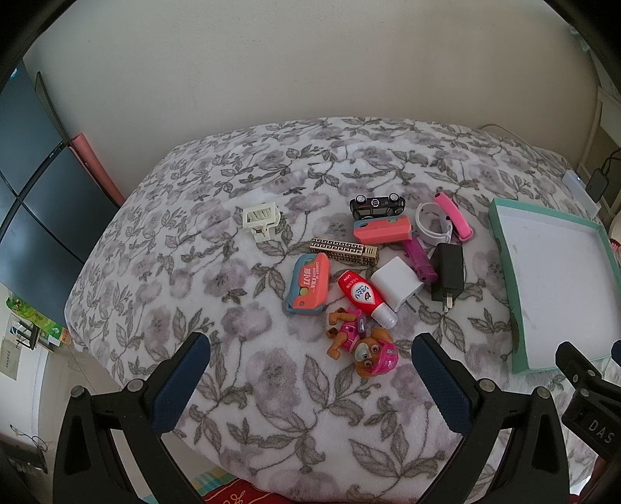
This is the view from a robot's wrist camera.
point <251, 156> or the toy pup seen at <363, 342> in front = the toy pup seen at <363, 342>
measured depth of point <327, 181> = 0.377 m
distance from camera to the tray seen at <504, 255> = 0.219 m
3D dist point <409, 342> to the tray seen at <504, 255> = 0.164 m
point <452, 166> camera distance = 0.333 m
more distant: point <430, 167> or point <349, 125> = point <349, 125>
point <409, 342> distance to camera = 0.219 m
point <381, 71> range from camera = 0.402 m
